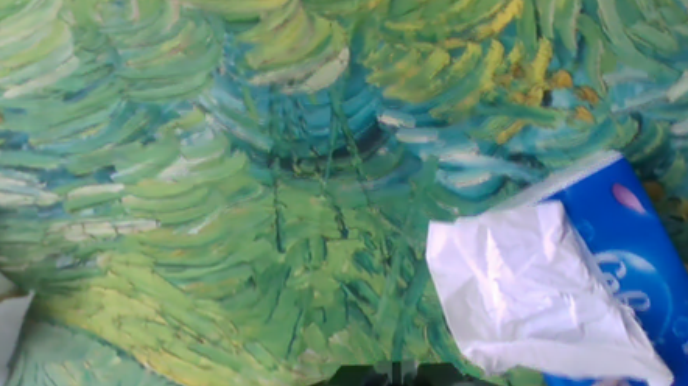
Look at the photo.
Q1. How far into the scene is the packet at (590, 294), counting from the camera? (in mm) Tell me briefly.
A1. The range from the camera to the packet at (590, 294) is 341 millimetres.

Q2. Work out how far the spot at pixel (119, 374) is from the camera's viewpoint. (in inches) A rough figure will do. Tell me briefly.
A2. Relative to the camera, the spot at pixel (119, 374) sits at a depth of 17 inches.

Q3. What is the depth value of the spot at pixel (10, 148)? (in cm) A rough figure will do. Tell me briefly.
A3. The spot at pixel (10, 148) sits 42 centimetres from the camera.

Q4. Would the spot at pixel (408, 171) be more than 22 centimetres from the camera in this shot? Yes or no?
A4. Yes

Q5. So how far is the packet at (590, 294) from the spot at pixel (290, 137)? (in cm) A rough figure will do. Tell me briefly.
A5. The distance of the packet at (590, 294) from the spot at pixel (290, 137) is about 18 centimetres.

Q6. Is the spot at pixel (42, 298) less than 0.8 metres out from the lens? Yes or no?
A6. Yes

